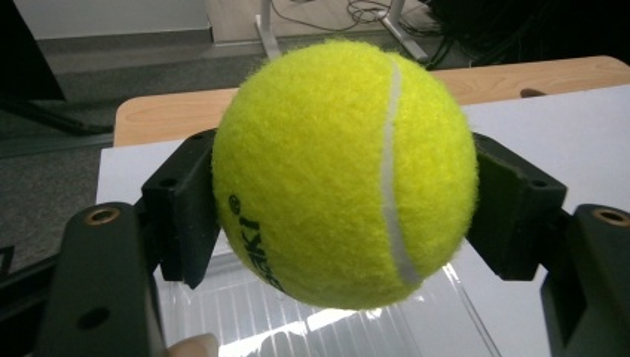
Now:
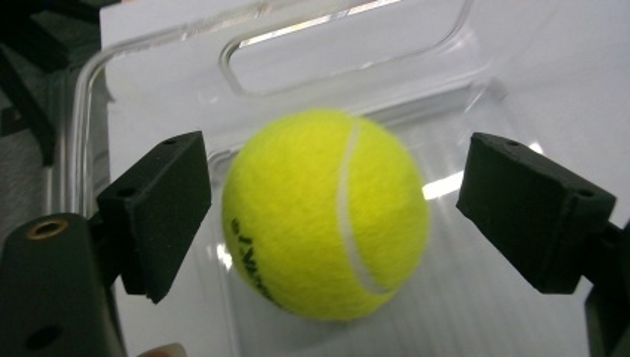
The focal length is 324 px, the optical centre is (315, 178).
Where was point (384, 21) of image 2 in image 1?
hidden
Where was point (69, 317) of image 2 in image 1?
on the gripper
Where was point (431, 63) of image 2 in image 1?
hidden
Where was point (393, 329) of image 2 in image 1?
out of view
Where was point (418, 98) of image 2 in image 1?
hidden
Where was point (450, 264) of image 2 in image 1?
[330, 344]
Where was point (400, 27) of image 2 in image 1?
hidden
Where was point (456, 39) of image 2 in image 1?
hidden
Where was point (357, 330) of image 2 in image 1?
out of view
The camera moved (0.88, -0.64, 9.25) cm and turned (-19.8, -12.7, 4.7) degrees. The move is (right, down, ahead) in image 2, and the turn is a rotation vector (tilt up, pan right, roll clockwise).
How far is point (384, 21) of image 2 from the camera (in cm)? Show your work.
Match in image 1: hidden, so can't triangulate
Depth by eye ~ 17.4 cm
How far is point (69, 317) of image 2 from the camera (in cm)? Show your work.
Match in image 1: it moves with the camera, so can't triangulate
Depth by eye ~ 4.7 cm
